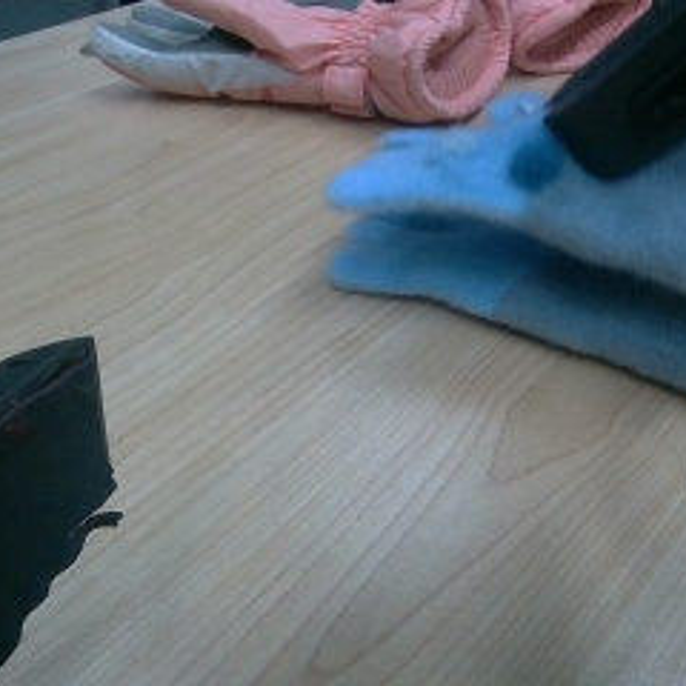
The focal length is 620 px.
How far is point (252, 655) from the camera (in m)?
0.118
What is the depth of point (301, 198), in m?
0.246
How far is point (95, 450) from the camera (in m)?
0.081
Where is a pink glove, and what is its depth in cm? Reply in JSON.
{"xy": [401, 61], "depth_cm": 24.8}
